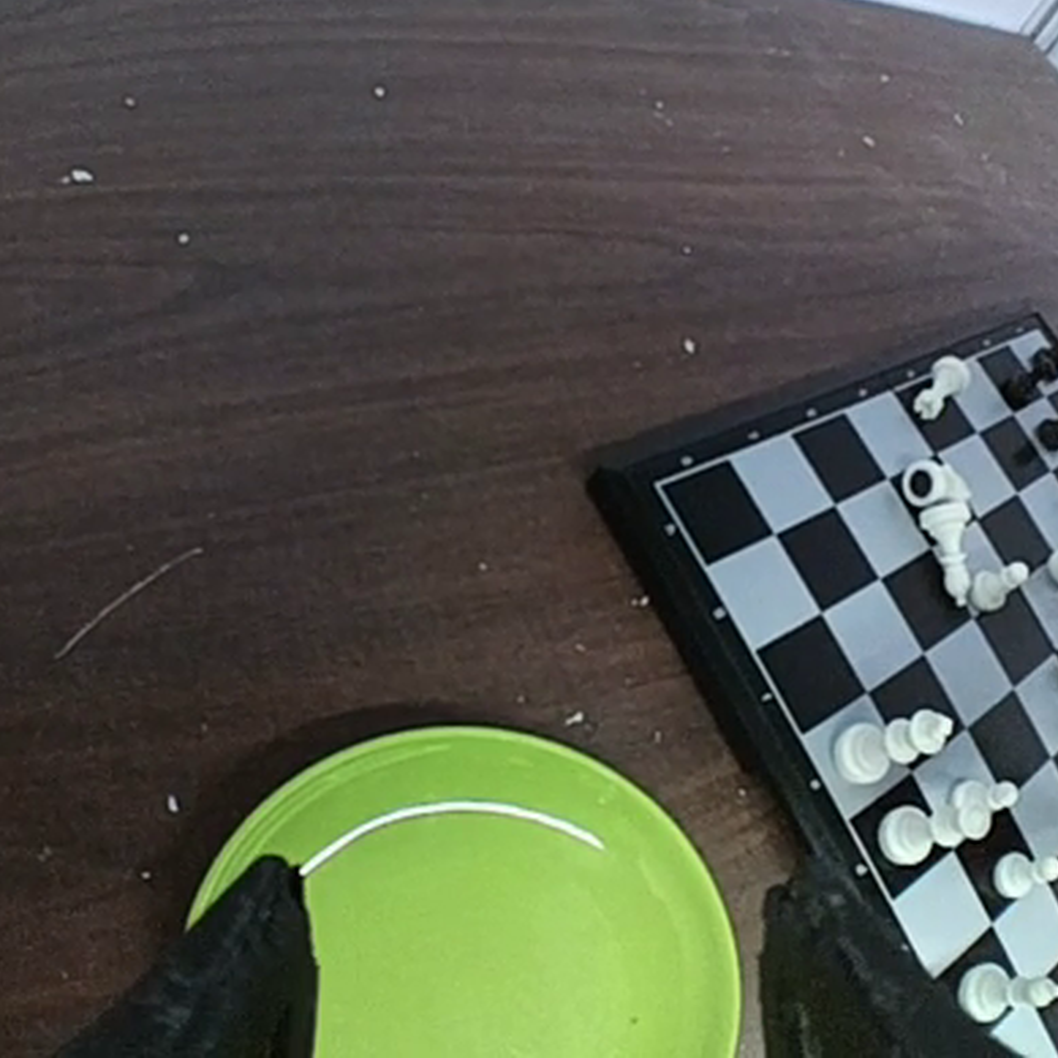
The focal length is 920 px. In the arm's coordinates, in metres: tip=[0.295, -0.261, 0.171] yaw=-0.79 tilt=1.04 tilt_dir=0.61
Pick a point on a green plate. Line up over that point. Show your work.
Green plate: pixel (509, 901)
Going straight down, the gripper lands at: (371, 939)
Gap right in the picture ≈ 0.038 m
Gap up in the picture ≈ 0.013 m
Picture right, in the arm's axes = (cos(yaw), sin(yaw)) = (cos(-0.79), sin(-0.79)) = (0.704, -0.710)
Picture up, in the arm's axes = (-sin(yaw), cos(yaw)) = (0.710, 0.704)
Move = gap right · picture right + gap up · picture up = 0.038 · (0.704, -0.710) + 0.013 · (0.710, 0.704) = (0.036, -0.018) m
New position = tip + move = (0.295, -0.261) + (0.036, -0.018) = (0.331, -0.279) m
Distance to move = √(0.036² + (-0.018)²) = 0.040 m
Lined up to begin with (within 0.02 m)? 0.040 ≥ 0.02, so no
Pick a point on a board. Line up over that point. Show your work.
Board: pixel (762, 520)
Going straight down, the gripper lands at: (371, 939)
Gap right in the picture ≈ 0.121 m
Gap up in the picture ≈ 0.139 m
Picture right, in the arm's axes = (cos(yaw), sin(yaw)) = (cos(-0.79), sin(-0.79)) = (0.704, -0.710)
Picture up, in the arm's axes = (-sin(yaw), cos(yaw)) = (0.710, 0.704)
Move = gap right · picture right + gap up · picture up = 0.121 · (0.704, -0.710) + 0.139 · (0.710, 0.704) = (0.184, 0.012) m
New position = tip + move = (0.295, -0.261) + (0.184, 0.012) = (0.479, -0.249) m
Distance to move = √(0.184² + 0.012²) = 0.184 m
Lined up to begin with (within 0.02 m)? 0.184 ≥ 0.02, so no
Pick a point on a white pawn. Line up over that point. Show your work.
White pawn: pixel (991, 588)
Going straight down, the gripper lands at: (371, 939)
Gap right in the picture ≈ 0.217 m
Gap up in the picture ≈ 0.119 m
Picture right, in the arm's axes = (cos(yaw), sin(yaw)) = (cos(-0.79), sin(-0.79)) = (0.704, -0.710)
Picture up, in the arm's axes = (-sin(yaw), cos(yaw)) = (0.710, 0.704)
Move = gap right · picture right + gap up · picture up = 0.217 · (0.704, -0.710) + 0.119 · (0.710, 0.704) = (0.237, -0.070) m
New position = tip + move = (0.295, -0.261) + (0.237, -0.070) = (0.532, -0.331) m
Distance to move = √(0.237² + (-0.070)²) = 0.247 m
Lined up to begin with (within 0.02 m)? 0.247 ≥ 0.02, so no
